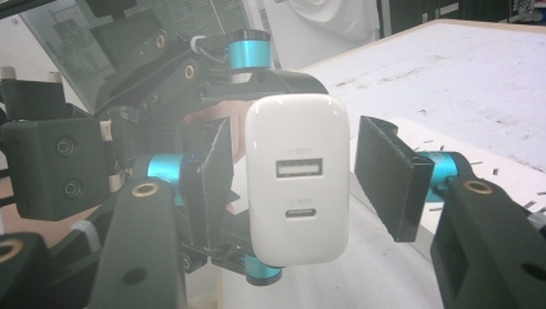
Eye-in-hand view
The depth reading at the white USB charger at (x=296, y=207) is 0.073m.
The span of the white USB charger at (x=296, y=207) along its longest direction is 0.045m.
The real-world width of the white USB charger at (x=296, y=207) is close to 0.027m.
